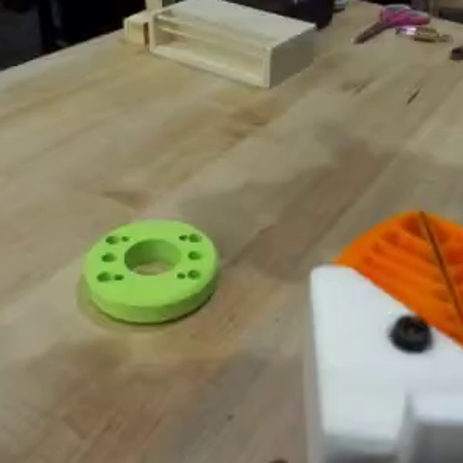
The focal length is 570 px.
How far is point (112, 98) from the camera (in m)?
0.63
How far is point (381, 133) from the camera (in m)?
0.61
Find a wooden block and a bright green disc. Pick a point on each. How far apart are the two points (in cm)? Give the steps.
Wooden block: pixel (248, 44), depth ≈ 67.2 cm
Bright green disc: pixel (150, 268), depth ≈ 40.5 cm
Difference in the image plane ≈ 22.9 cm
Depth difference = 67.2 - 40.5 = 26.7 cm
Total distance = sqrt(difference in the image plane^2 + depth difference^2) = sqrt(22.9^2 + 26.7^2) = 35.2 cm
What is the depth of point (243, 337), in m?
0.36
